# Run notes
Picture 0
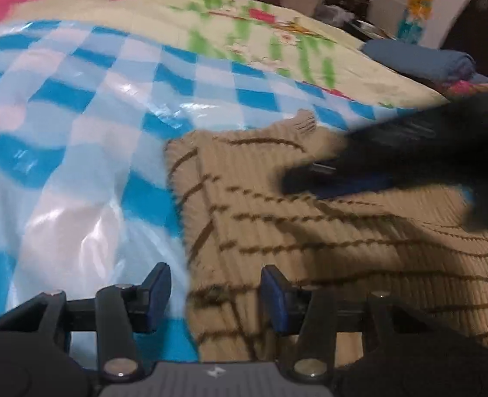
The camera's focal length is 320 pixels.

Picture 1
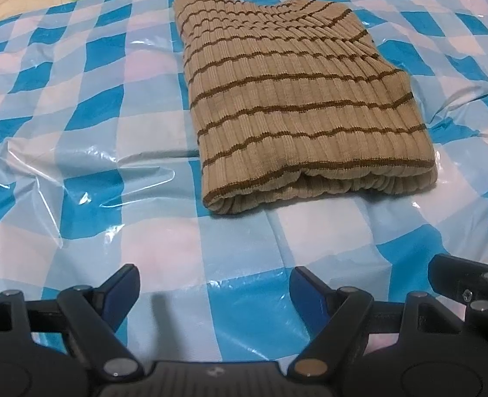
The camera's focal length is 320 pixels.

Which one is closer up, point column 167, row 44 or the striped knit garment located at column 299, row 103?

Of point column 167, row 44 and the striped knit garment located at column 299, row 103, nearest the camera position is the striped knit garment located at column 299, row 103.

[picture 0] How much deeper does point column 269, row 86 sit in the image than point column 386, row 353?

Point column 269, row 86 is farther from the camera than point column 386, row 353 by 39.3 cm.

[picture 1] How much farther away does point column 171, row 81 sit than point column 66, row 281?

Point column 171, row 81 is farther from the camera than point column 66, row 281 by 10.0 cm.

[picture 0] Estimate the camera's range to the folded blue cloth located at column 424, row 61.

In camera coordinates, the folded blue cloth located at column 424, row 61 has a depth of 78.2 cm.

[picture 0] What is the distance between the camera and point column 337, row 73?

The camera is separated from point column 337, row 73 by 57.2 cm.

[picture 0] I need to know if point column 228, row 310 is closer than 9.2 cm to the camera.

nope

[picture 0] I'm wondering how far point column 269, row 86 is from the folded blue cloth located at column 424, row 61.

The direct distance between the folded blue cloth located at column 424, row 61 and point column 269, row 86 works out to 64.3 cm.

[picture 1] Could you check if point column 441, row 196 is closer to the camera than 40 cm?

yep

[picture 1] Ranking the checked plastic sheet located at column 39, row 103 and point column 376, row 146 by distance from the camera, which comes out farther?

Between the checked plastic sheet located at column 39, row 103 and point column 376, row 146, the one lying at greater depth is the checked plastic sheet located at column 39, row 103.

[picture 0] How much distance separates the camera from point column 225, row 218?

Point column 225, row 218 has a depth from the camera of 21.2 cm.

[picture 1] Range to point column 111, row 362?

Along the camera's viewing axis, point column 111, row 362 is 5.8 cm out.

